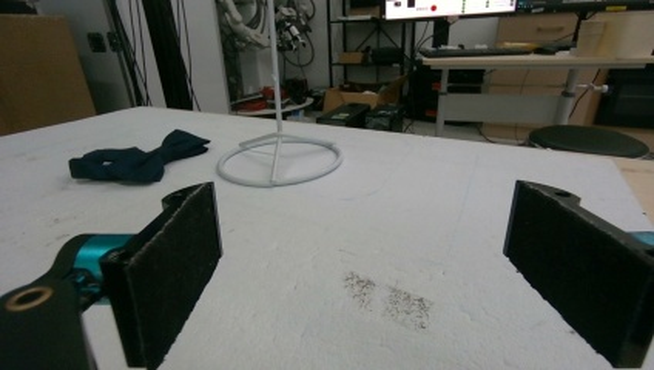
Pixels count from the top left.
The distance from the camera to point (324, 216) comes out to 262 millimeters.
The segment joining point (324, 216) and point (531, 256) has a length of 182 millimeters.
The estimated depth of point (242, 167) from the camera is 364 millimeters.
Going straight from point (414, 39) to point (242, 167) covers 2988 millimeters.
The distance from the camera to point (344, 176) comes out to 330 millimeters.
Depth-wise, of point (531, 256) and point (364, 255), the nearer is point (531, 256).
Between point (298, 233) and point (414, 39), the object deeper in the scene is point (414, 39).
